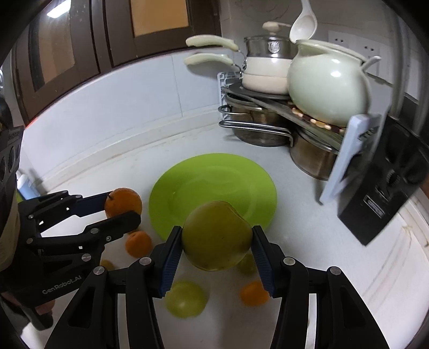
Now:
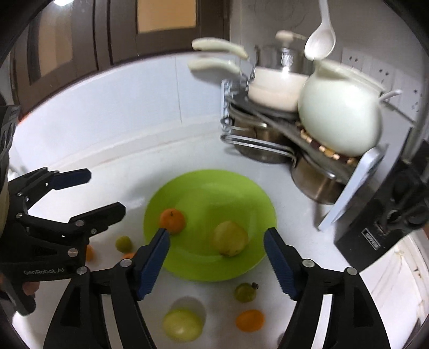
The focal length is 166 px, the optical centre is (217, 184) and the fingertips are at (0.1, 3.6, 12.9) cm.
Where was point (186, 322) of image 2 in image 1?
[188, 295]
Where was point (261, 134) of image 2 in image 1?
[258, 117]
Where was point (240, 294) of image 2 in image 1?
[244, 266]
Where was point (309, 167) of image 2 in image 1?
[307, 144]
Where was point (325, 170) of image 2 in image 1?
[322, 144]
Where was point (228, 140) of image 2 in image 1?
[226, 125]
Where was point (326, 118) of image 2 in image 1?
[313, 92]
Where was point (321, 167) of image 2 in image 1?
[317, 142]
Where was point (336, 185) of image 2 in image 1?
[333, 157]
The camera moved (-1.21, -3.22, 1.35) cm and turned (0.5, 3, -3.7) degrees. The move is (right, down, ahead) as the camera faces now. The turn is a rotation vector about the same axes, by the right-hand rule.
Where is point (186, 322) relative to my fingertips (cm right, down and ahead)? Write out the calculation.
Same point in image 1: (188, 295)
Lens distortion: too large to triangulate
Depth ≈ 12.9 cm
Right of the camera ≈ -3.3 cm
Down from the camera ≈ 14.8 cm
From the fingertips = (right, down, depth) - fingertips = (-3.3, 14.8, 12.9) - (0.1, 3.6, 12.9) = (-3.4, 11.2, 0.0) cm
Would closing now pinch that exact spot? no
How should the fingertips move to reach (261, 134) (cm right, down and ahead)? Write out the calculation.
Same point in image 1: (258, 117)
Lens distortion: too large to triangulate
Depth ≈ 33.2 cm
Right of the camera ≈ 9.5 cm
Down from the camera ≈ -10.7 cm
From the fingertips = (right, down, depth) - fingertips = (9.5, -10.7, 33.2) - (0.1, 3.6, 12.9) = (9.4, -14.3, 20.3) cm
Would closing now pinch that exact spot? no
